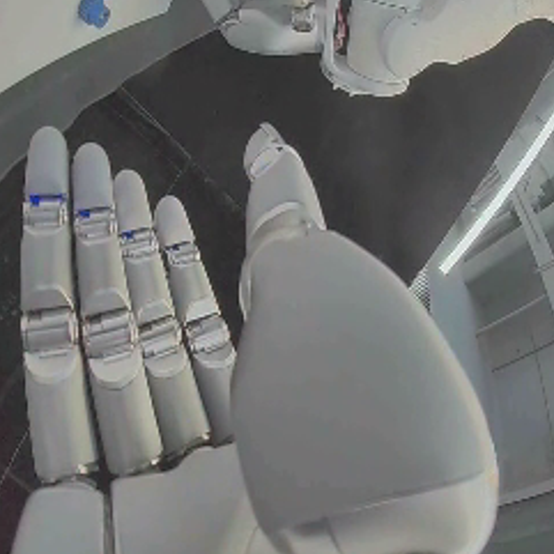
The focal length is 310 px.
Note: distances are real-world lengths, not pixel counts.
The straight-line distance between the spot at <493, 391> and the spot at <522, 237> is 1025 millimetres.
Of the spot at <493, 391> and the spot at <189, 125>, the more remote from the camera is the spot at <493, 391>.
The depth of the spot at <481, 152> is 1068 millimetres.
